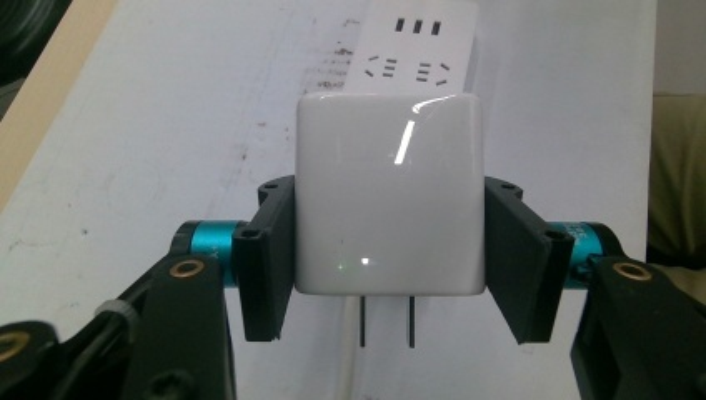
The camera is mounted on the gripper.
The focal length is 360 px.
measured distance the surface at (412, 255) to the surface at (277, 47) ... 294 millimeters
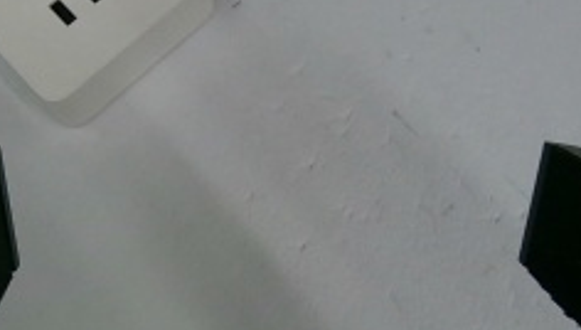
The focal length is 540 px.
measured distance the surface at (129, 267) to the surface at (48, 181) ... 49 millimeters
